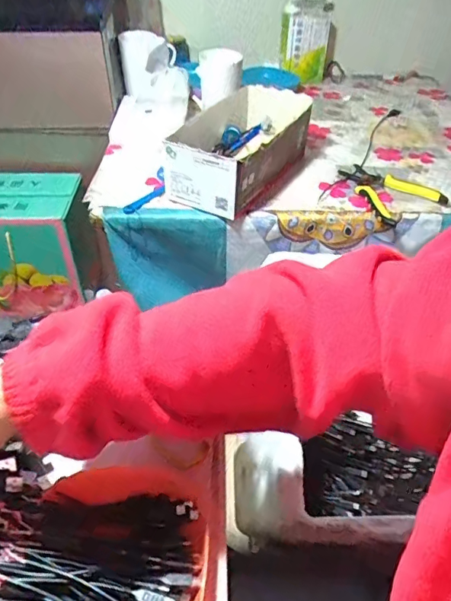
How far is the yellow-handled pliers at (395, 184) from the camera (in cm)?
73.2
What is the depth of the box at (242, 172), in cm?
75.2
